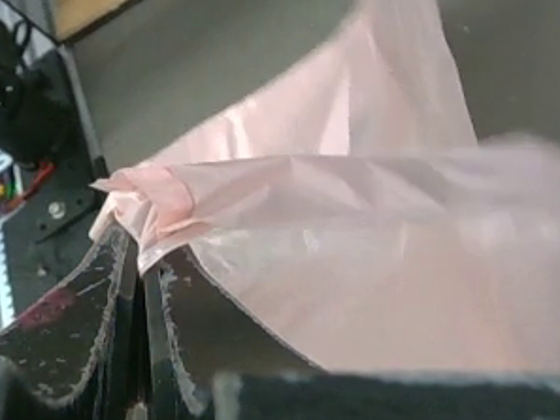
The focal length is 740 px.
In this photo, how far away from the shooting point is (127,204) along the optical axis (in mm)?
134

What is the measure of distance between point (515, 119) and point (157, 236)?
369mm

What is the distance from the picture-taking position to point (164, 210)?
13.2 cm

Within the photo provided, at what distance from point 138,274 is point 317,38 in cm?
46.0

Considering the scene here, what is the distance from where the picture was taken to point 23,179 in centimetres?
63.4

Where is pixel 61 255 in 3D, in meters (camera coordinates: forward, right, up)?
(0.584, -0.175, -0.037)

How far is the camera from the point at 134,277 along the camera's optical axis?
108mm

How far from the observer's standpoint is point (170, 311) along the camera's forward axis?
94 millimetres

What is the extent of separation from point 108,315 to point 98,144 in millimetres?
547

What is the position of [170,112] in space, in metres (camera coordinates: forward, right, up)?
(0.593, -0.089, 0.080)

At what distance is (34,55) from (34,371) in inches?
27.15

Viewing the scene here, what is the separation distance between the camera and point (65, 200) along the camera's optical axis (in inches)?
23.60

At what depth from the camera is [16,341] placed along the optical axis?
0.082 m

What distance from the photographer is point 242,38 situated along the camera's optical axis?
1.914 feet

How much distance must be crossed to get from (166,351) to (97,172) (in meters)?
0.540

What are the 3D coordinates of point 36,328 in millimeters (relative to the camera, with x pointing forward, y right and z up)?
(87, -29, -14)

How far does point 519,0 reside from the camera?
482 millimetres
